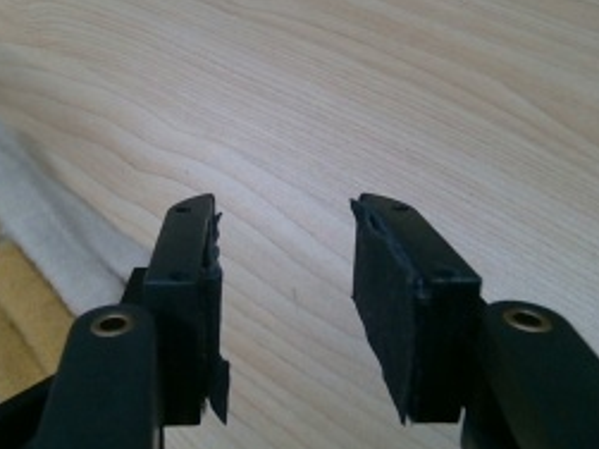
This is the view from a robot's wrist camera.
(1) what's the real distance point (373, 256) to point (425, 407)
I need it in cm.
Solution: 2.6 centimetres
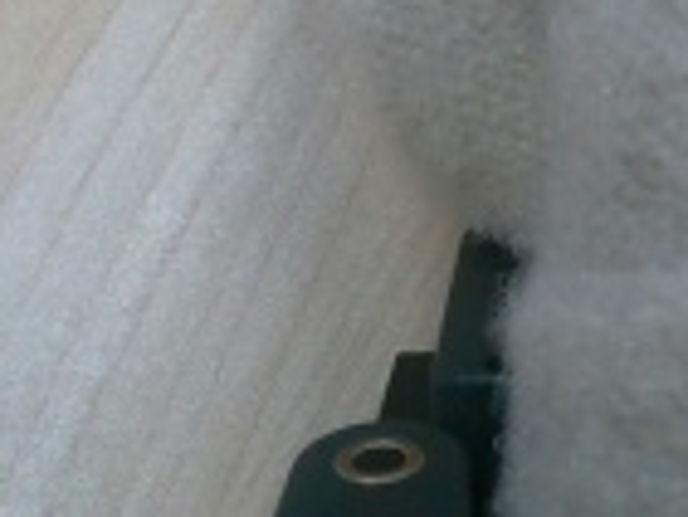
(2) what's the real distance point (26, 290) to point (270, 299)
I need it in cm.
Solution: 2.4 centimetres
